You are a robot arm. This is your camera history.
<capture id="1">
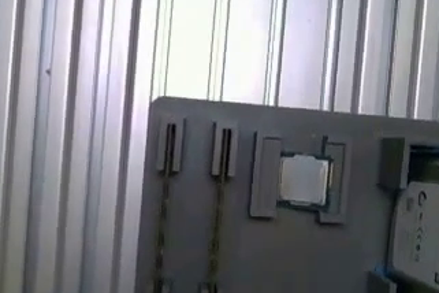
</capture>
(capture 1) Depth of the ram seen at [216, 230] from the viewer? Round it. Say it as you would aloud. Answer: thirty-seven centimetres
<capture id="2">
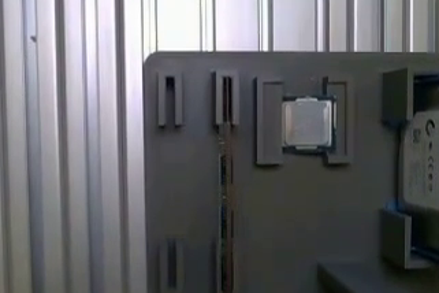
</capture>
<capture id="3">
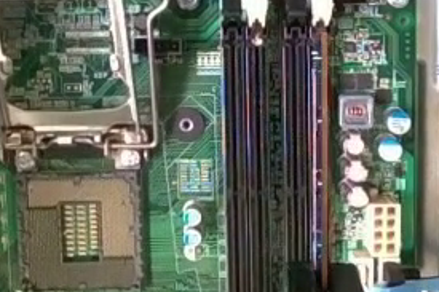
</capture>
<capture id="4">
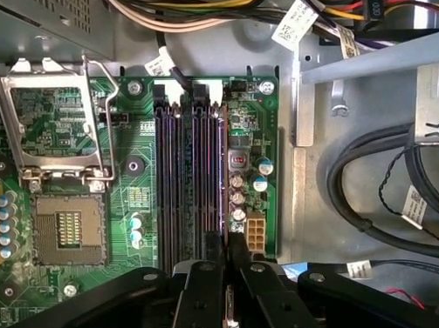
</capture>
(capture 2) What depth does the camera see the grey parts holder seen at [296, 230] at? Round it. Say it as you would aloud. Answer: thirty-seven centimetres
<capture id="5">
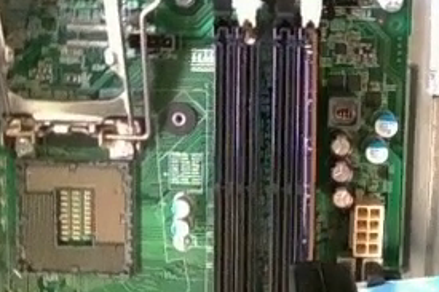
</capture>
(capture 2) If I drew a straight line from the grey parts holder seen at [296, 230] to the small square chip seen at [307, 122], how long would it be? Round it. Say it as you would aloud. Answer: seven centimetres
